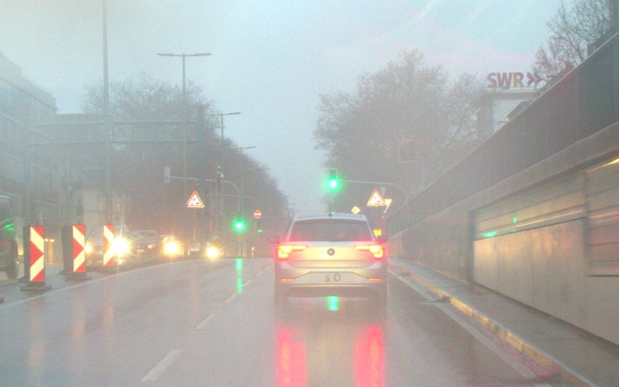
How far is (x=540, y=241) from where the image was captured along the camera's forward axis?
20203 mm

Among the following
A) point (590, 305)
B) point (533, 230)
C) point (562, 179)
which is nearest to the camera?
point (590, 305)

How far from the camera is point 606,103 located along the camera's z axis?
17.1 metres

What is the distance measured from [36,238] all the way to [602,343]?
1535cm

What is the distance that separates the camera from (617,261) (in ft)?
50.0

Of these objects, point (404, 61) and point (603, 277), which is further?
point (404, 61)

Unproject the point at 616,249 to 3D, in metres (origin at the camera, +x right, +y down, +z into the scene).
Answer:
(2.95, 0.53, 15.23)

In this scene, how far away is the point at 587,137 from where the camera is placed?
721 inches

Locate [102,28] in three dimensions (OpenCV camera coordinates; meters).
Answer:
(-3.79, -3.00, 29.14)

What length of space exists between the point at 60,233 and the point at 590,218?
47.3ft

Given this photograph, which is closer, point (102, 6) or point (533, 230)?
point (533, 230)

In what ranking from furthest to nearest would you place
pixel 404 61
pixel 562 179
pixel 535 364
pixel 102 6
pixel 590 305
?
pixel 404 61, pixel 102 6, pixel 562 179, pixel 590 305, pixel 535 364

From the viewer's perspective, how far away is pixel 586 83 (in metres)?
18.6

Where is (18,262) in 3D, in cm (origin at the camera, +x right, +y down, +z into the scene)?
(-450, 107, 2465)

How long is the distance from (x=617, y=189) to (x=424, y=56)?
5778 cm

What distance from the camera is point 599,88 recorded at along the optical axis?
17659 millimetres

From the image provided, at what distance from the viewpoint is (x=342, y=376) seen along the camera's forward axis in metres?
22.7

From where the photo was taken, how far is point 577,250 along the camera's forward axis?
683 inches

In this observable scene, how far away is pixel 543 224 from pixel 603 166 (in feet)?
18.4

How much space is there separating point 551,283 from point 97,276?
650 inches

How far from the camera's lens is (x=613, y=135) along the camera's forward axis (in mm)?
16752

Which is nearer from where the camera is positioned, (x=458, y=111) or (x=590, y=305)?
(x=590, y=305)

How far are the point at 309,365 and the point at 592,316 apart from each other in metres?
7.17
